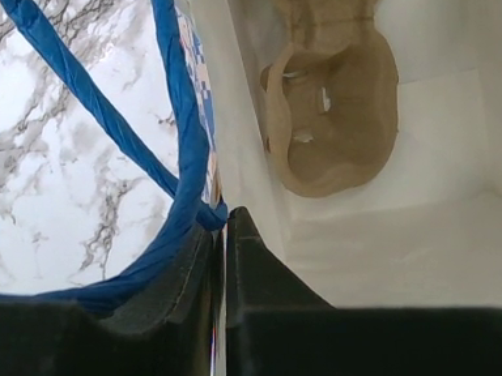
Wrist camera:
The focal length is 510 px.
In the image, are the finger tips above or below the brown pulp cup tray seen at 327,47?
In the image, the finger tips are below the brown pulp cup tray seen at 327,47.

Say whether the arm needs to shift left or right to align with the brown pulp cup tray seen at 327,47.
Going by the photo, right.

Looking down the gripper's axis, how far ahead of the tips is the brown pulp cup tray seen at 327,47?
Close to 166 mm.

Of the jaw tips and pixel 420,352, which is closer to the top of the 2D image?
The jaw tips are nearer the top of the 2D image than pixel 420,352.

